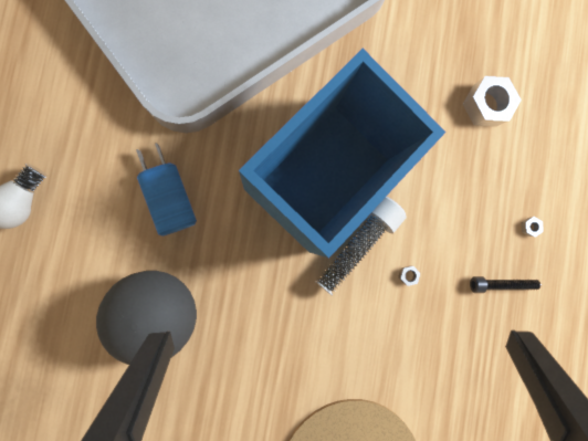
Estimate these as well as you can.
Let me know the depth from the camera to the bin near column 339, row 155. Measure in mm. Approximately 300 millimetres
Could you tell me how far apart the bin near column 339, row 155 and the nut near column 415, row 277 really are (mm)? Approximately 105 millimetres
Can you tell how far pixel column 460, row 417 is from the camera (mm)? Approximately 302 millimetres
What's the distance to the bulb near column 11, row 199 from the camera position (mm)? Approximately 262 millimetres
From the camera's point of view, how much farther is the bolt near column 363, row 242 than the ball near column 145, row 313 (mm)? Approximately 50 millimetres
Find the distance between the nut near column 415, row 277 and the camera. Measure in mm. Approximately 299 millimetres
